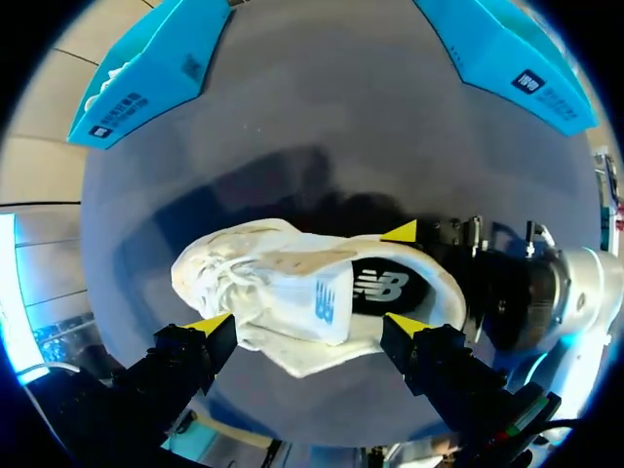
> camera to point (410, 100) distance pls
Answer in centimeters.
19.3
> Which is farther out, point (221, 304) or point (223, 107)?
point (223, 107)
> Distance of point (270, 71) from camera < 10 centimeters? True or false?
false
> What distance separates point (356, 241) from the camera, in centimeters?
14.8
> i need the depth for point (342, 356)
Answer in centimeters.
13.1
